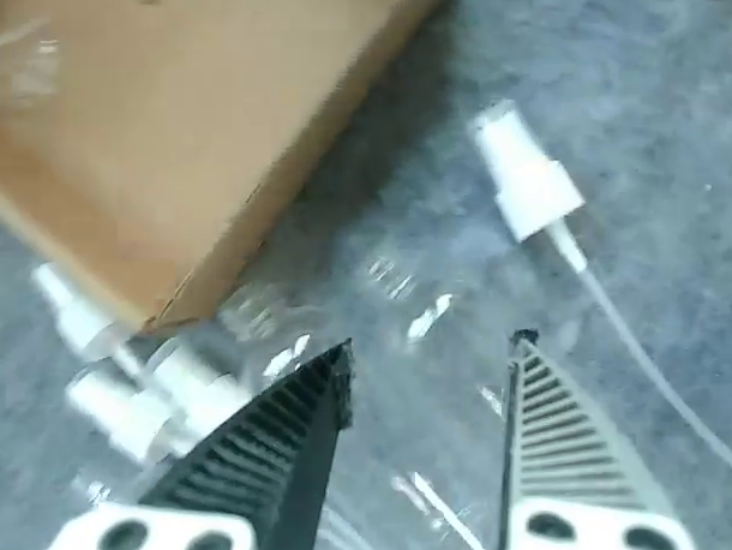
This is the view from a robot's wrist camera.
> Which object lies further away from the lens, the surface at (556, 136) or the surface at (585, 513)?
surface at (556, 136)
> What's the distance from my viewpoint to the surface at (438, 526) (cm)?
19.4
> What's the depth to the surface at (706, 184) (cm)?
17.7
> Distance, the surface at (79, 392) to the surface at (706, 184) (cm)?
22.9
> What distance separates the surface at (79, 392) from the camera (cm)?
20.0
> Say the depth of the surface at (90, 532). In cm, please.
7.5
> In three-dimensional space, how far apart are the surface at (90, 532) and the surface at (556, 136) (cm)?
17.0
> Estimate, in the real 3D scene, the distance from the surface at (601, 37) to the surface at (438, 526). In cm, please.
17.7
